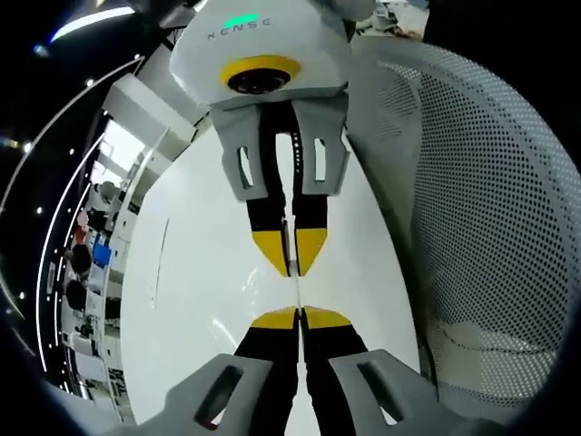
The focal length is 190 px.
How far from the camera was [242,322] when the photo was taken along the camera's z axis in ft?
0.804

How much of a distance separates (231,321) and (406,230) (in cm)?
27.5

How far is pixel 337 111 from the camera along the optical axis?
9.1 centimetres

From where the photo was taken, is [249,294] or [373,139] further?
[249,294]

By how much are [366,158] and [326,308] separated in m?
0.211

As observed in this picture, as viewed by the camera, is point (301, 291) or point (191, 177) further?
point (191, 177)

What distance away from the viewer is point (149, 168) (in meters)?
2.212

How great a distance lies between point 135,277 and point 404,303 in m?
0.900

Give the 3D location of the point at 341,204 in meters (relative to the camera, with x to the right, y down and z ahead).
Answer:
(0.060, -0.019, 0.250)

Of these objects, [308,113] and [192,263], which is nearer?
[308,113]

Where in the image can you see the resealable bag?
[298,291]

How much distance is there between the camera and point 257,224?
131 millimetres

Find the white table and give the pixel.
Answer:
(200,272)

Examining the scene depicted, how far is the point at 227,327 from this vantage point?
0.254 m

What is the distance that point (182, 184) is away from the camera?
0.607 m

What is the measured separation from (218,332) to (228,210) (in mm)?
235

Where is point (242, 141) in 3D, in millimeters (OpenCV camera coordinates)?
(-32, -47, 106)

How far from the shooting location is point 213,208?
0.407m

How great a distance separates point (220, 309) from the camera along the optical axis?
27.6 centimetres
